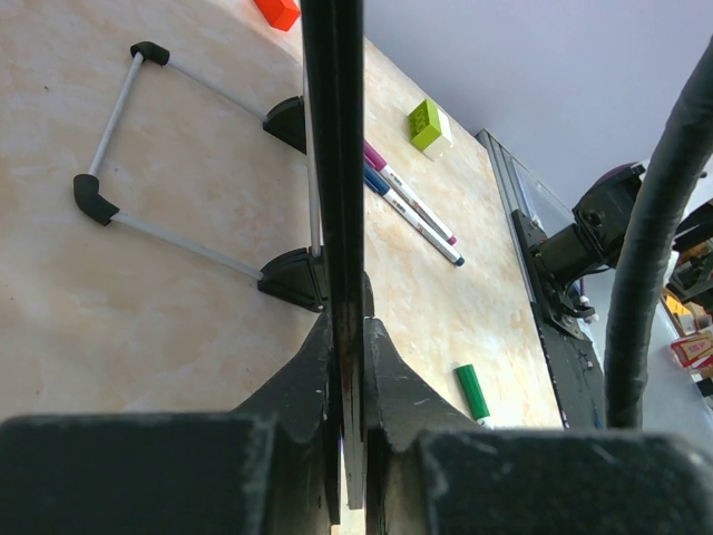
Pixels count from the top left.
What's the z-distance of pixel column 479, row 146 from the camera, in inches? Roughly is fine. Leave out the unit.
30
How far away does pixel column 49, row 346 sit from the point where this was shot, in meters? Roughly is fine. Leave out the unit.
0.18
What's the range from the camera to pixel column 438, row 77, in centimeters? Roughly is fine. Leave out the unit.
76
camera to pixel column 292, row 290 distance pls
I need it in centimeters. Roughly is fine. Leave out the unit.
27
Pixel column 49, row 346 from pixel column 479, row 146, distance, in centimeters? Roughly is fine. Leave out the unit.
69
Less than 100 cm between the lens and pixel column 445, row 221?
Yes
